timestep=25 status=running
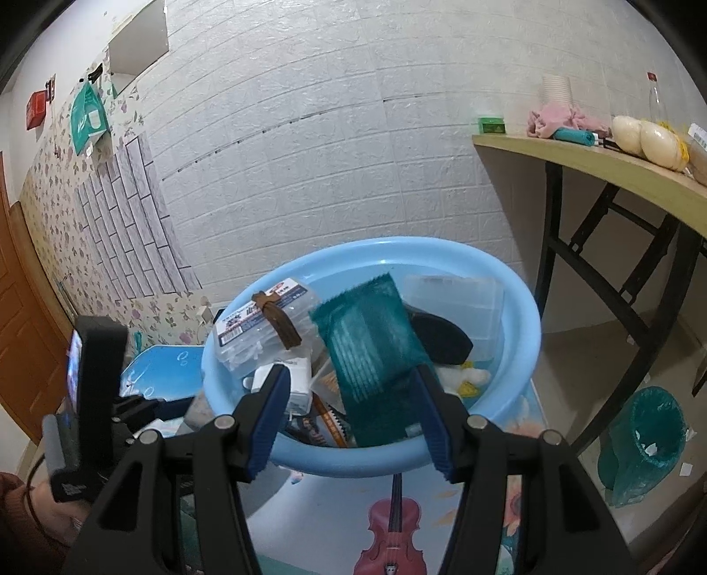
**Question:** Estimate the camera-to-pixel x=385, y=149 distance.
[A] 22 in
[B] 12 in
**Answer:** [A]

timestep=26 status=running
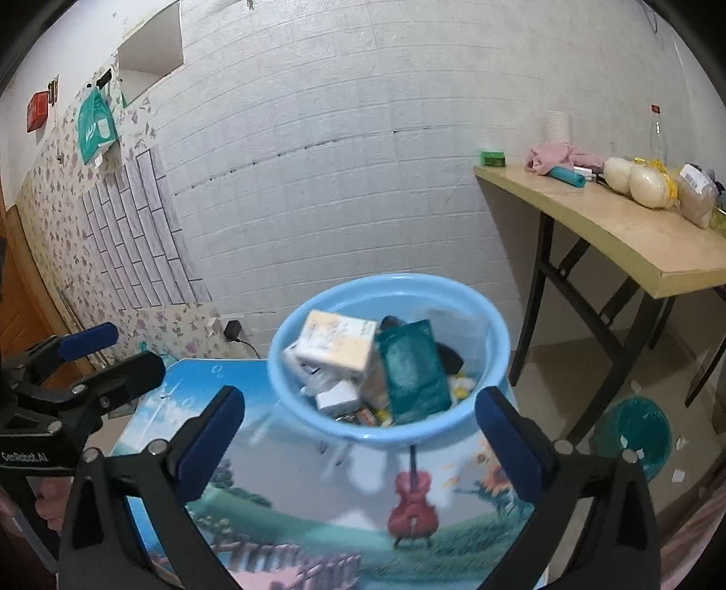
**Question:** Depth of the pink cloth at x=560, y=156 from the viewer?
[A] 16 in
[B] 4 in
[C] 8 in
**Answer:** [A]

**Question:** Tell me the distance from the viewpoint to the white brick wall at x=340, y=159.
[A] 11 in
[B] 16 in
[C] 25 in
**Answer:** [C]

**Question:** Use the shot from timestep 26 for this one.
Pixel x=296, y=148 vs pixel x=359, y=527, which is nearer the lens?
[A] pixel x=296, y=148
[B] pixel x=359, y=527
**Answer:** [B]

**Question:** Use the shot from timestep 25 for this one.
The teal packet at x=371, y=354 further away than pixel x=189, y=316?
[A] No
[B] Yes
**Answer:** [A]

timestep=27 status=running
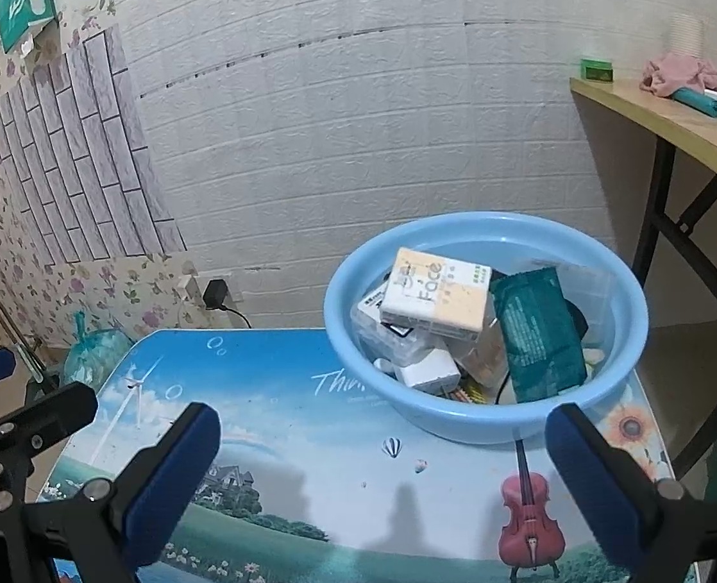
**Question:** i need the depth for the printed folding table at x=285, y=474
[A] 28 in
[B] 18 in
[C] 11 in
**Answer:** [C]

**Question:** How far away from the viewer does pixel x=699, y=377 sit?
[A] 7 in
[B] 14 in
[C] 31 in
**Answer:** [C]

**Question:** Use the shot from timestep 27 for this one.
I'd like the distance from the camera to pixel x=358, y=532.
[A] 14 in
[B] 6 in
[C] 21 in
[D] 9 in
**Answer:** [D]

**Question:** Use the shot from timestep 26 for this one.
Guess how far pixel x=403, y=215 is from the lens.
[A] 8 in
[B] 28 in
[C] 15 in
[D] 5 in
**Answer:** [B]

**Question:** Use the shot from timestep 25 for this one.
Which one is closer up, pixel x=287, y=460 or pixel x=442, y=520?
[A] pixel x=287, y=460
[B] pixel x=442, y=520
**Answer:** [A]

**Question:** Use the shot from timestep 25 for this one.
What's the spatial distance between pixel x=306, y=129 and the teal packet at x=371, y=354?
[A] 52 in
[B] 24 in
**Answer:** [B]

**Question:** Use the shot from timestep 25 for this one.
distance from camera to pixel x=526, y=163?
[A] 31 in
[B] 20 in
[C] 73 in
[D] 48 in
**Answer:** [B]

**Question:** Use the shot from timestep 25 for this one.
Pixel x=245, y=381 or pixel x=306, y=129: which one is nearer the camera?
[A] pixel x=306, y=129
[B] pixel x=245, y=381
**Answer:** [B]

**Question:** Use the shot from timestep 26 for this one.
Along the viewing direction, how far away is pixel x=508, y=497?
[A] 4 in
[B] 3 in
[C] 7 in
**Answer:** [C]

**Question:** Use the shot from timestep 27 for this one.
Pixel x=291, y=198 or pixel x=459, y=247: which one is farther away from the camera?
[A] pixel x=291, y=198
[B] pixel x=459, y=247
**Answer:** [A]

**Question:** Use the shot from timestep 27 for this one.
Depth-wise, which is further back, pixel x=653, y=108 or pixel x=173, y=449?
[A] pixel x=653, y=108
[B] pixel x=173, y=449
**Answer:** [A]

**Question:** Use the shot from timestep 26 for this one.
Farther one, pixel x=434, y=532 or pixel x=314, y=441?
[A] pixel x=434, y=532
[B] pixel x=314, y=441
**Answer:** [B]

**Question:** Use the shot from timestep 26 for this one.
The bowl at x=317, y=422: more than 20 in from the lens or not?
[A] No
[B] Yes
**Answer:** [A]

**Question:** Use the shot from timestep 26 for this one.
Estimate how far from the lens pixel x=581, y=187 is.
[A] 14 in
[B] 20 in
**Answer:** [A]

